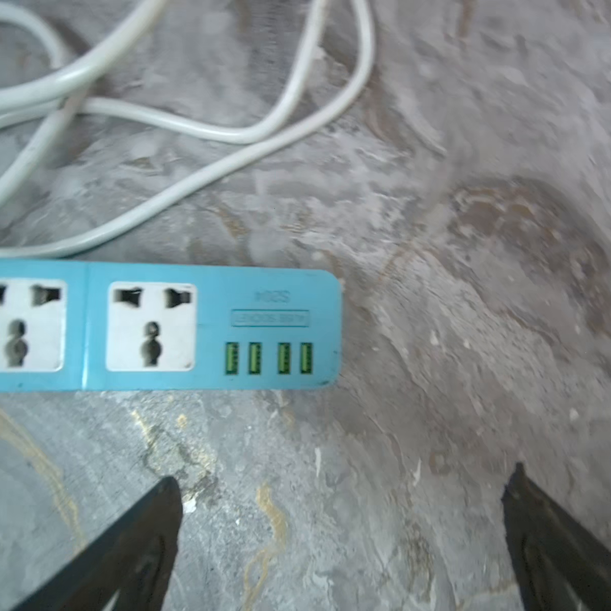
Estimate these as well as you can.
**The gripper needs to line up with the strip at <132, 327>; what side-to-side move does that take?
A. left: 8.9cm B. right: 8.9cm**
A

